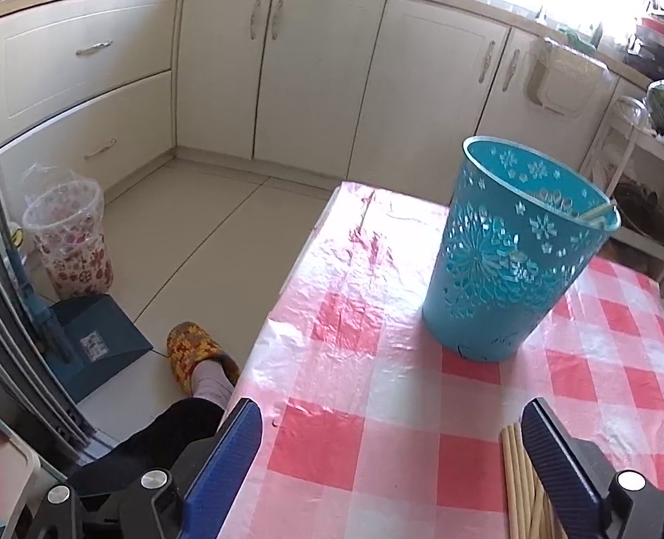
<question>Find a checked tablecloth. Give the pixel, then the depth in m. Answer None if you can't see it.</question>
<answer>(x=393, y=491), 0.205 m</answer>
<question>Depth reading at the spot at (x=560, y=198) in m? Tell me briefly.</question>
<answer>I'd estimate 0.288 m.</answer>
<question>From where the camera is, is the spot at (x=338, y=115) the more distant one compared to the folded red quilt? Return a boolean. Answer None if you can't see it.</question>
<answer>None</answer>
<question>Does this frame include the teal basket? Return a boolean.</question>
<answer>true</answer>
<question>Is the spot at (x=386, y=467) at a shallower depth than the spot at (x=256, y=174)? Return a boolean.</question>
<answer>true</answer>
